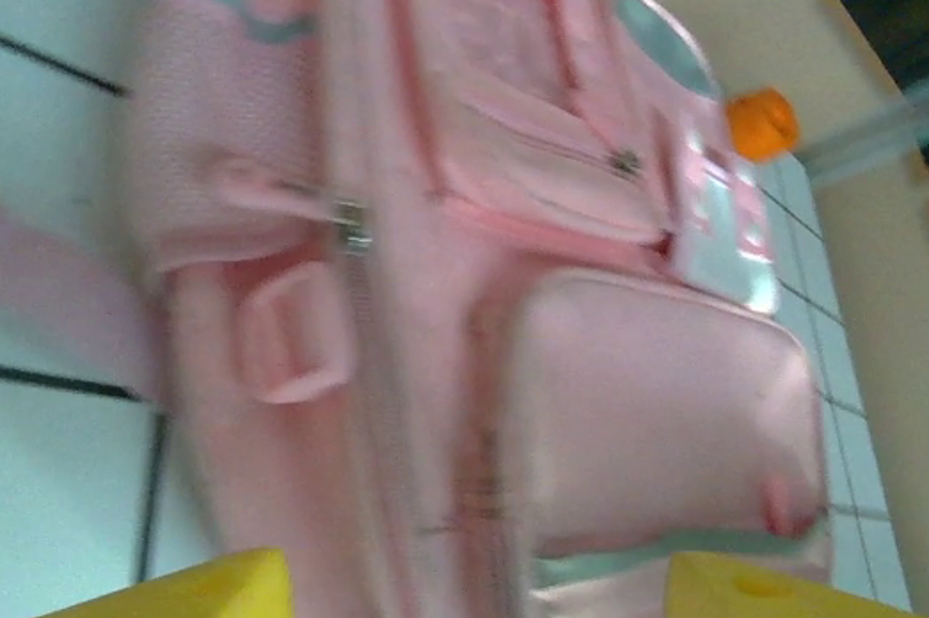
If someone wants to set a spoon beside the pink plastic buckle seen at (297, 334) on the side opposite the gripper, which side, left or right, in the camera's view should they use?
left
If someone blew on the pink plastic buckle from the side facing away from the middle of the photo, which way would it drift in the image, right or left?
right
